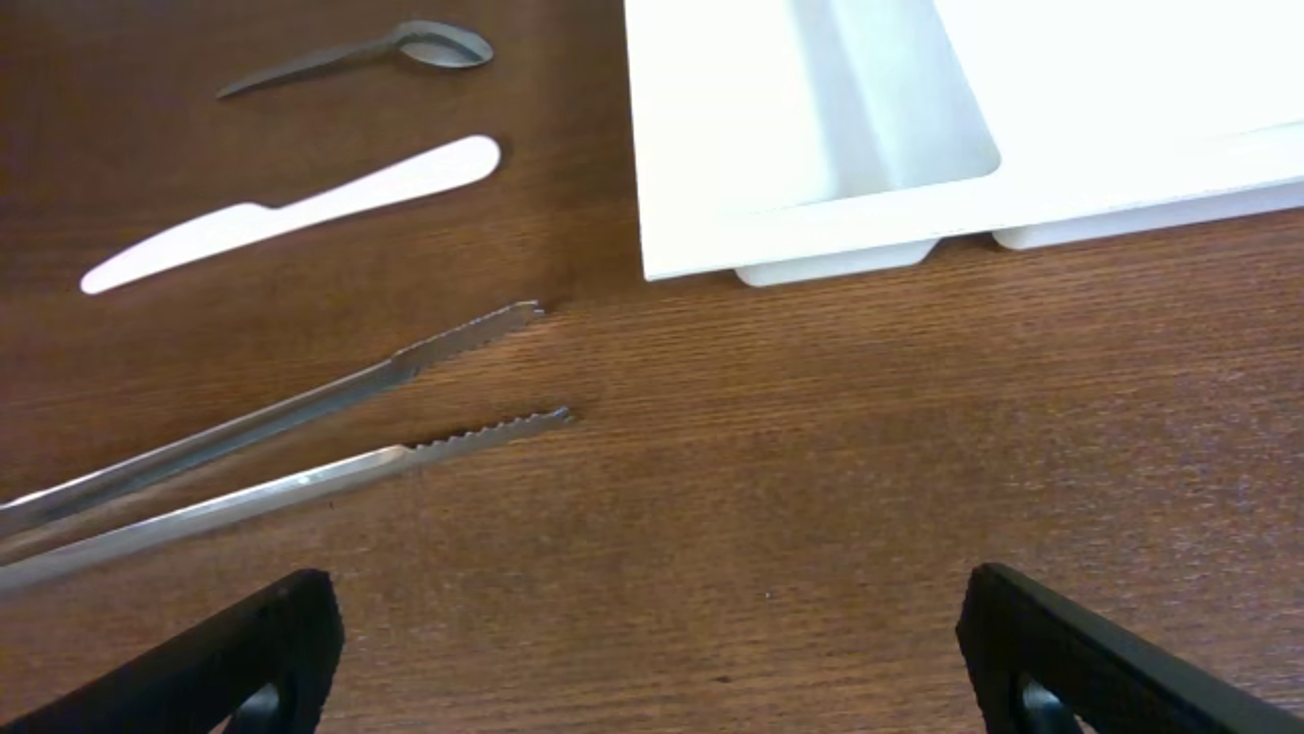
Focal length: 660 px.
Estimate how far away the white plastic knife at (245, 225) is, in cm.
26.9
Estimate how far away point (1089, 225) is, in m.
0.19
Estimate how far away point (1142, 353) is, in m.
0.18
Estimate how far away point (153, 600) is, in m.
0.20
